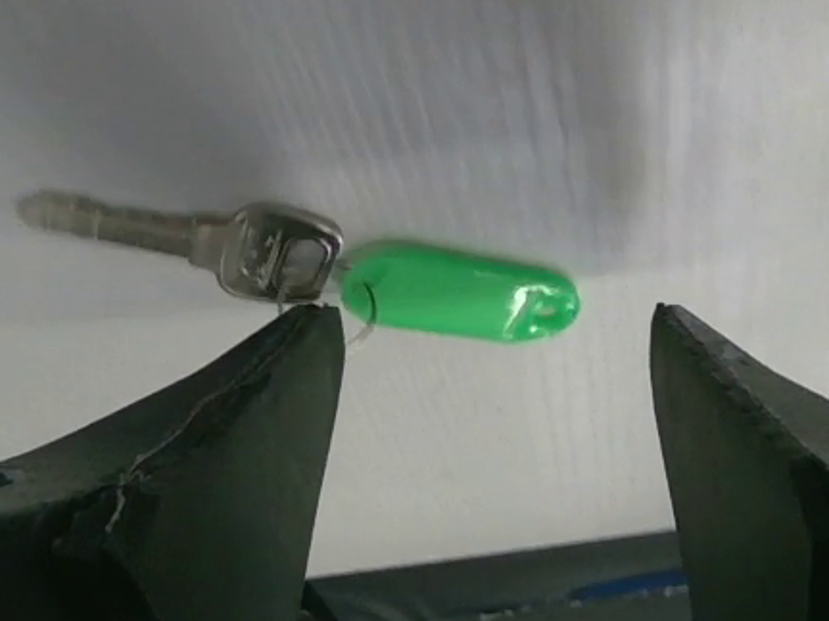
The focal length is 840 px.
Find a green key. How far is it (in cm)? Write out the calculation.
Position in the image: (419, 286)
Endpoints: (344, 278), (578, 307)
Apparent span = sqrt((578 - 344)^2 + (307 - 278)^2) = 236 px
Physical span ≈ 4.5 cm
Distance = focal length * physical span / apparent span = 840 * 4.5 / 236 = 16.0 cm
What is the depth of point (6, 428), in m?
0.183
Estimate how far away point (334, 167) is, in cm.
13.3
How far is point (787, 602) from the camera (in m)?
0.077
